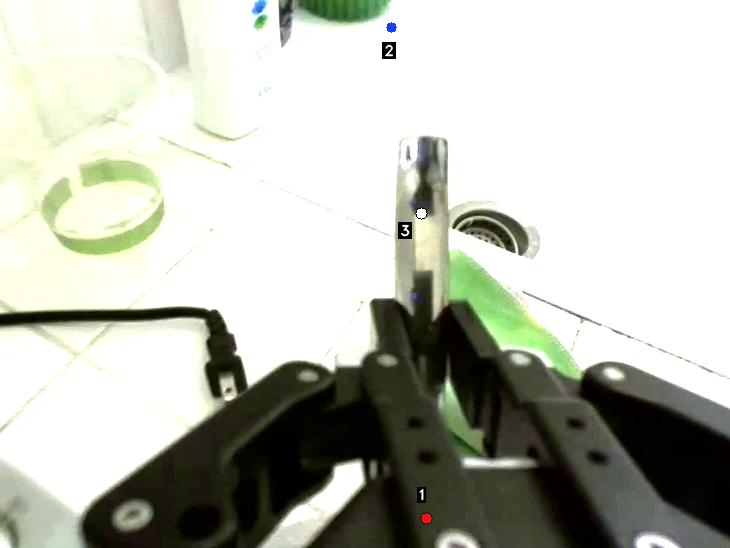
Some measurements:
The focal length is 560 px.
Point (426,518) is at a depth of 7.4 cm.
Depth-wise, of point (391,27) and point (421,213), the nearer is point (421,213).
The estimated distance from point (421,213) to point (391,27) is 45.6 cm.
